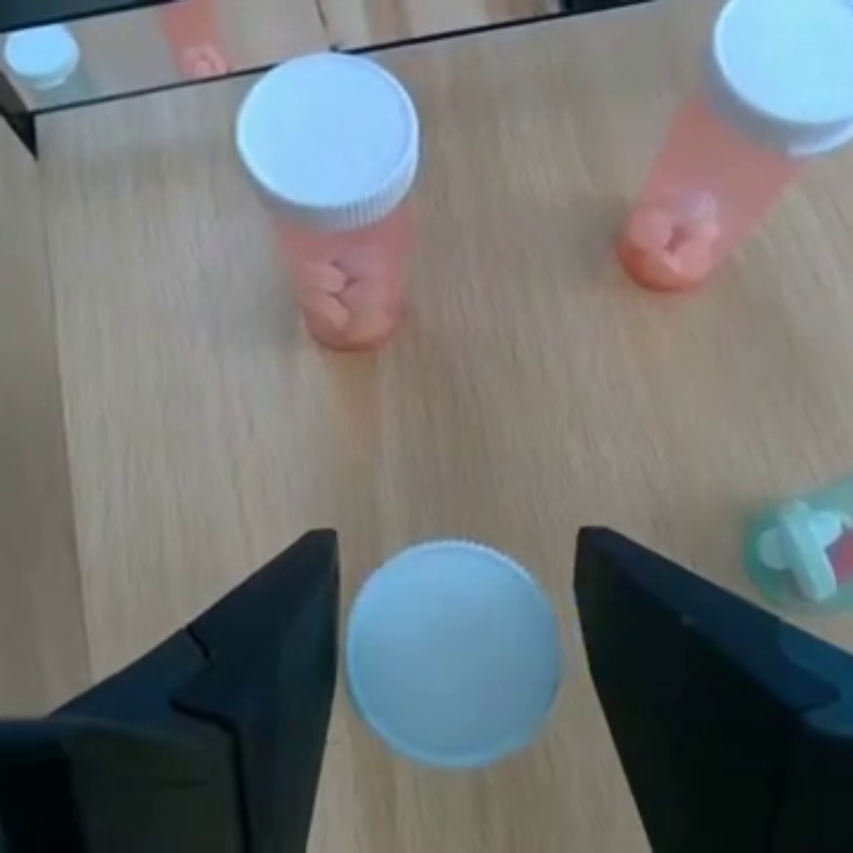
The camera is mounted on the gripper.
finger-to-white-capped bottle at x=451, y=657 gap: 0.021 meters
